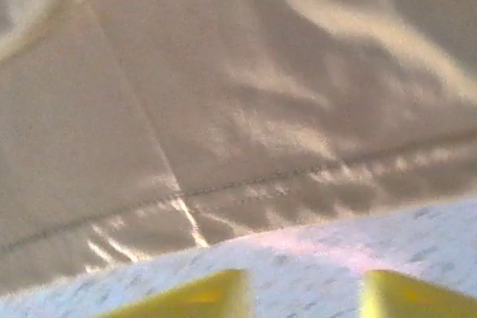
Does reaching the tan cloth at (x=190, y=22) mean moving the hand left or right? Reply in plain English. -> For the tan cloth at (x=190, y=22), it's left.
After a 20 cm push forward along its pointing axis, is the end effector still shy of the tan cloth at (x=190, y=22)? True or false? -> False.
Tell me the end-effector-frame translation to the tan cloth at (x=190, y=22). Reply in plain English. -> You'd move 3.6 cm left, 2.8 cm up and 8.4 cm forward.
